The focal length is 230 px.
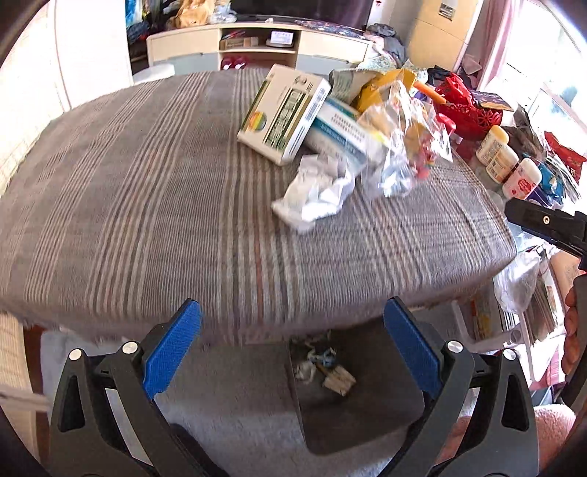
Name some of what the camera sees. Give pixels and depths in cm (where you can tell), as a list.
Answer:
- clear plastic bag (400, 146)
- white carton (282, 114): 20.6 cm
- dark grey bin (367, 414)

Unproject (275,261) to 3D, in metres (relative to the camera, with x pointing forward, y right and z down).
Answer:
(0.170, -0.014, 0.018)

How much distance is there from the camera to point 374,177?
21.3 centimetres

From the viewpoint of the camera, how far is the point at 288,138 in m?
0.21

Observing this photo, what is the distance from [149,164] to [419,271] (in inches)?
12.01

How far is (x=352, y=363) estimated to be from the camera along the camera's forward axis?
439 millimetres

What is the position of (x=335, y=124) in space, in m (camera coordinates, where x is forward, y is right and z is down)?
(0.214, 0.043, -0.117)

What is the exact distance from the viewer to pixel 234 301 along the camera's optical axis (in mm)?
149

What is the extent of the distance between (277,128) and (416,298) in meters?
0.22

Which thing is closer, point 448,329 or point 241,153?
point 241,153

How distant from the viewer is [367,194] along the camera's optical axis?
8.92 inches

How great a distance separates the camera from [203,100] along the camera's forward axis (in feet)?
1.01

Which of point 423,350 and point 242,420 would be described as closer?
point 423,350

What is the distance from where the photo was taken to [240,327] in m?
0.15

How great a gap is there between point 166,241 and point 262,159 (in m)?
0.13

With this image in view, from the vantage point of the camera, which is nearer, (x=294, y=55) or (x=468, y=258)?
(x=468, y=258)

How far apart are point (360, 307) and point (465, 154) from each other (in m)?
0.50

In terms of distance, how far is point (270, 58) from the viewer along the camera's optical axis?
1.25 metres
